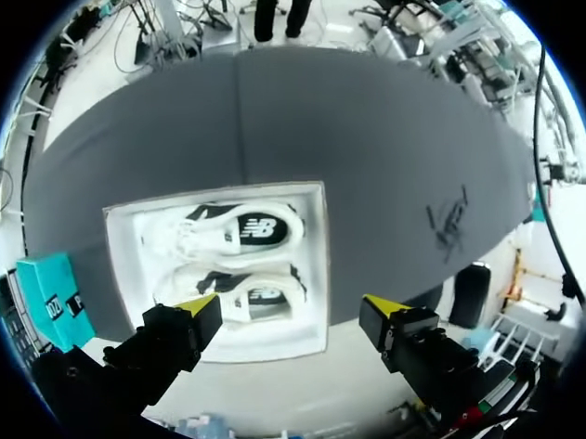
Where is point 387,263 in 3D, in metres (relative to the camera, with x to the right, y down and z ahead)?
(0.220, 0.100, 0.409)

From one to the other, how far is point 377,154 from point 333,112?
0.436ft

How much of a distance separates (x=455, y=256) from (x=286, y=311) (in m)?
0.55

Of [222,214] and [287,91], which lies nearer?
[222,214]

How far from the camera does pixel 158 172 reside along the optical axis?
32.3 centimetres

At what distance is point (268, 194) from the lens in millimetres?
277

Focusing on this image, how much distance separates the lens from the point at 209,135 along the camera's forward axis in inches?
13.22

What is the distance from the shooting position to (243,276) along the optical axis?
30.9 centimetres

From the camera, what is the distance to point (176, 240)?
0.903ft

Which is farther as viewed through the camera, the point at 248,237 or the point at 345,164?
the point at 345,164

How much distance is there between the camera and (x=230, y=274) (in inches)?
12.38

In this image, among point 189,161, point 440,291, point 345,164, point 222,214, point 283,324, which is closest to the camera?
point 222,214

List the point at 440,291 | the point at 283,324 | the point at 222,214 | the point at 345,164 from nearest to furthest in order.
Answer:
the point at 222,214 → the point at 283,324 → the point at 345,164 → the point at 440,291

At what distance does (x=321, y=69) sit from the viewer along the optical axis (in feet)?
1.19

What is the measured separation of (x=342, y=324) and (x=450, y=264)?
0.40 m

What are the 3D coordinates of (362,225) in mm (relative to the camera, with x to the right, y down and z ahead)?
(146, 13, 393)

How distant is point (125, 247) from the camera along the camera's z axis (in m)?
0.27

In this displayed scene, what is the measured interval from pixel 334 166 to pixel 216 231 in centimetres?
25.4

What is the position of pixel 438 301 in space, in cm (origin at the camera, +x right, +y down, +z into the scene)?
(70.4, 38.9, 69.1)

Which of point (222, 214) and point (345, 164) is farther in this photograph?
point (345, 164)

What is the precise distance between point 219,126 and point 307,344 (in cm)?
44.0

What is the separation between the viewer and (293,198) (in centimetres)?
28.6

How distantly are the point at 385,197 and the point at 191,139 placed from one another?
42.7 centimetres
